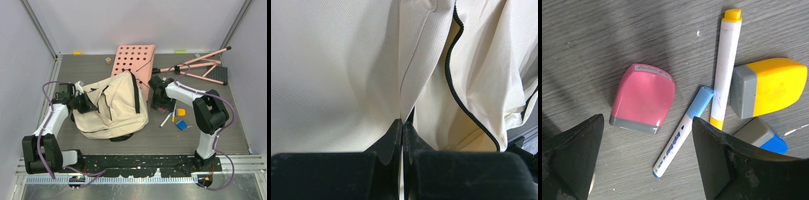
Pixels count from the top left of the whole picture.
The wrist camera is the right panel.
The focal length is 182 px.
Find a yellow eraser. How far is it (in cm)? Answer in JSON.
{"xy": [769, 84], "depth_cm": 13.6}
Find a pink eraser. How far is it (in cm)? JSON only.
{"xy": [644, 99], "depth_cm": 13.6}
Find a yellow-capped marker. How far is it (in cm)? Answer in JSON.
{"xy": [726, 65], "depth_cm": 13.7}
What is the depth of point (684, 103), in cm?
16.6
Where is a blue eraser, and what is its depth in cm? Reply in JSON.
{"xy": [763, 135], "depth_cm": 16.9}
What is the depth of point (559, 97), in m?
0.153
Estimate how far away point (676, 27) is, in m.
0.128
